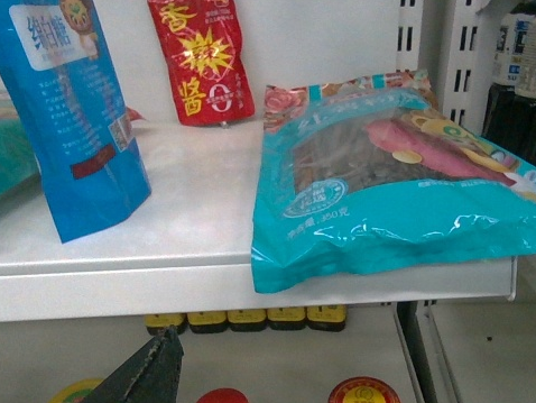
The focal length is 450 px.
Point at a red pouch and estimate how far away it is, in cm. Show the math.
Pixel: (199, 56)
Edges: (164, 55), (242, 35)
Apparent size = √((242 - 164)² + (55 - 35)²) = 81 px
Actual size ≈ 9.4 cm
Depth = focal length · actual size / apparent size = 450 · 9.4 / 81 = 52.2 cm
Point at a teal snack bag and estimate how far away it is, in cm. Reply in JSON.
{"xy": [403, 181], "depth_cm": 28.0}
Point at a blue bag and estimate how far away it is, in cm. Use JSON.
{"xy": [62, 91], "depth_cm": 27.0}
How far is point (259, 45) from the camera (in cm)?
54.1
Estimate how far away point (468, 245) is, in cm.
25.3
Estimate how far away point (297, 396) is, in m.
0.587
